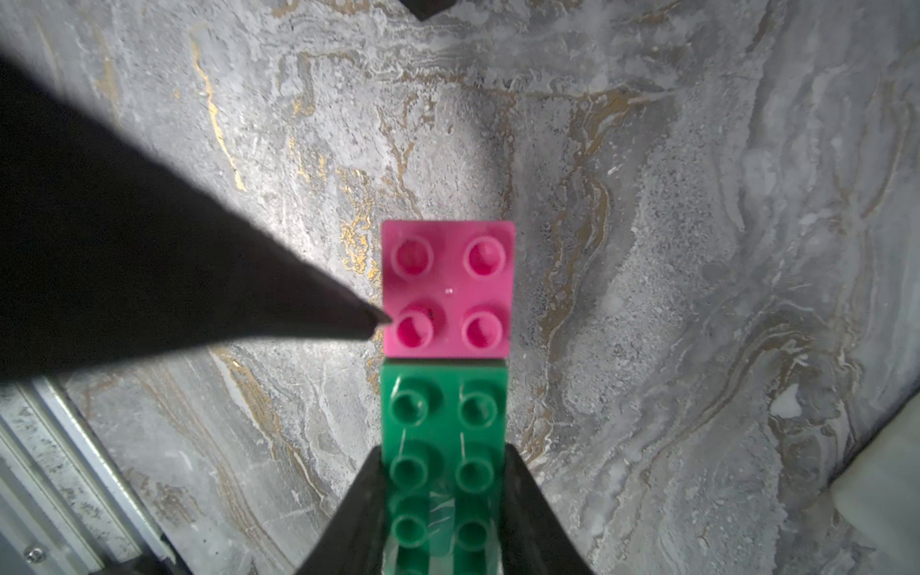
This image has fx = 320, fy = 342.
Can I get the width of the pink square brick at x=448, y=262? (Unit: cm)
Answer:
About 3.2cm across.
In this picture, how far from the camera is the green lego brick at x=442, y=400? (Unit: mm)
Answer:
The camera is 80mm from the green lego brick at x=442, y=400.
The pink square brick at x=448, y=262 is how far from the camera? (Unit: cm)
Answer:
The depth is 7.9cm.
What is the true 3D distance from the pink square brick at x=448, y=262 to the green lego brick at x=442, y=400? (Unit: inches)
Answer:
Close to 1.3in.
